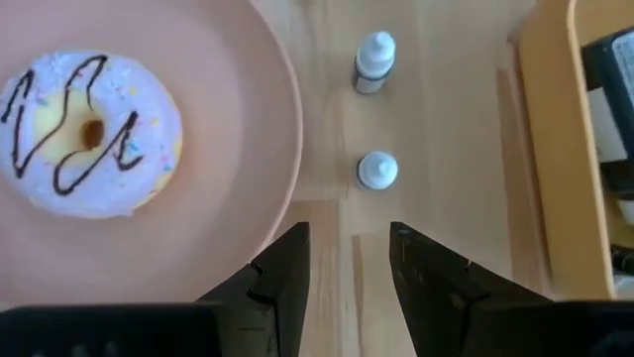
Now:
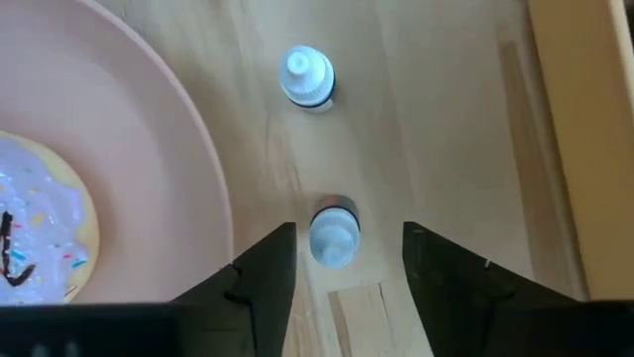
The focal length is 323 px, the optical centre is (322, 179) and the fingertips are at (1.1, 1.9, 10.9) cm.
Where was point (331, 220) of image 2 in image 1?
[371, 165]
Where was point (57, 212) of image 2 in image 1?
[166, 122]
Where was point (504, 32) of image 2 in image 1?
[500, 60]
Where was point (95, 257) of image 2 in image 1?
[174, 169]
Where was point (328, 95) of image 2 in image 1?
[386, 75]
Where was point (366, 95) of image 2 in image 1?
[402, 88]
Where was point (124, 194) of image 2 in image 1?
[207, 127]
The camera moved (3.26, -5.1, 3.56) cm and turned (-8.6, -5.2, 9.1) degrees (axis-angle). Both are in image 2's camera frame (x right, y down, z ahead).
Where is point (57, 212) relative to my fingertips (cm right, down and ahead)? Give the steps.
In image 1: (166, 122)
Lens distortion: small
Corrected for the turn = (166, 122) rotated by (8.6, 5.2, -9.1) degrees = (186, 97)
Shift in x = 186 - 57 = 129 px
Pixels from centre = 186 - 322 = -136 px
Depth = (focal length × move right - pixels from centre × move ahead) / shift = (323 × 3.26 - (-136) × 3.56) / 129 = (1052.98 - (-484.16)) / 129 = 1537.14 / 129 = 11.9 cm
Right of the camera ≈ -9.9 cm
Down from the camera ≈ 1.3 cm
Offset = (right, down, depth) - fingertips = (-9.9, 1.3, 11.9) - (1.1, 1.9, 10.9) = (-11.0, -0.6, 1.0) cm
Would closing now pinch that exact spot? no
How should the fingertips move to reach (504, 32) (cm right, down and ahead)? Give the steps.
In image 1: (500, 60)
Lens distortion: small
Corrected for the turn = (500, 60) rotated by (8.6, 5.2, -9.1) degrees = (528, -42)
Shift in y = -42 - 32 = -74 px
Pixels from centre = -42 - 179 = -221 px
Depth = (focal length × move down - pixels from centre × move ahead) / shift = (323 × (-5.1) - (-221) × 3.56) / (-74) = (-1647.3 - (-786.76)) / (-74) = -860.54 / (-74) = 11.6 cm
Right of the camera = (x - centre x) × depth / focal length = (504 - 322) × 11.6 / 323 = 6.5 cm
Down from the camera = (y - centre y) × depth / focal length = (32 - 179) × 11.6 / 323 = -5.3 cm
Offset = (right, down, depth) - fingertips = (6.5, -5.3, 11.6) - (1.1, 1.9, 10.9) = (5.4, -7.2, 0.7) cm
Would closing now pinch that exact spot? no
